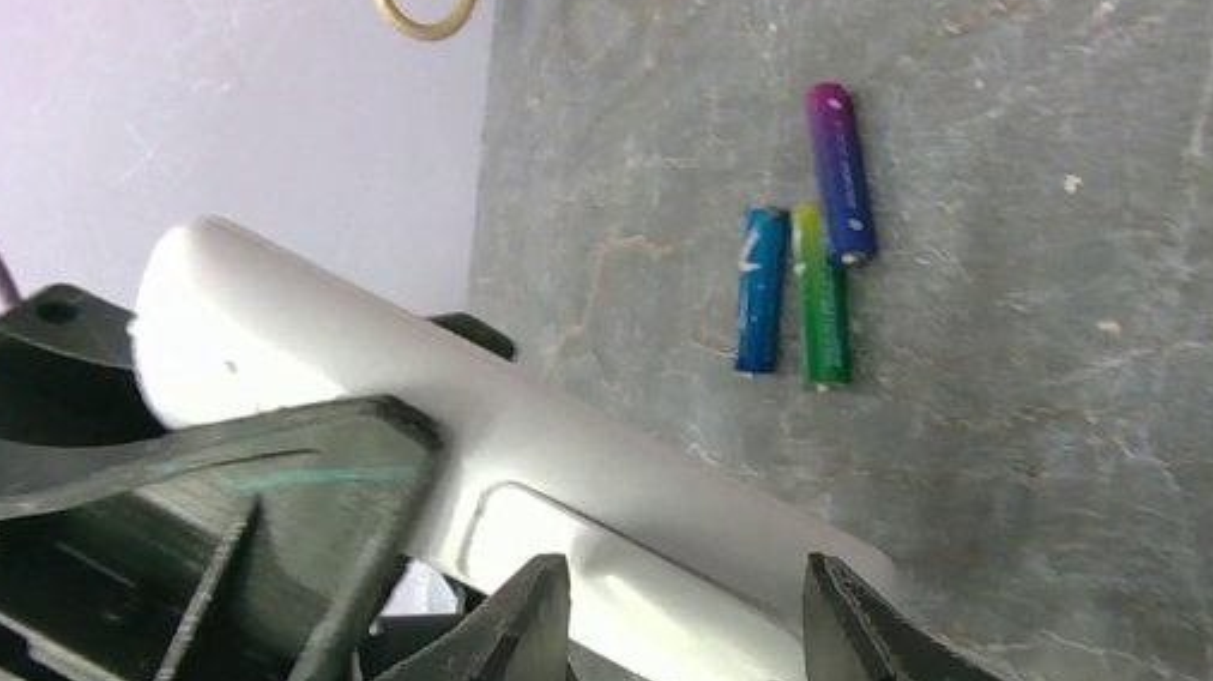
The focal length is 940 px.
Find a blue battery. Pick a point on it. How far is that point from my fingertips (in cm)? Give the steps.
Where the fingertips would meet: at (681, 576), depth ≈ 14.9 cm
Blue battery: at (765, 226), depth ≈ 23.6 cm
Ahead = object depth − fingertip depth = 23.6 − 14.9 = 8.7 cm
Right of the fingertips ≈ 2.0 cm
Down from the fingertips ≈ -7.7 cm
Total distance = √(ahead² + right² + down²) = √(8.7² + 2.0² + (-7.7)²) = 11.8 cm
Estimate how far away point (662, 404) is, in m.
0.313
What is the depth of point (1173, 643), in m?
0.135
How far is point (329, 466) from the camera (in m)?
0.149
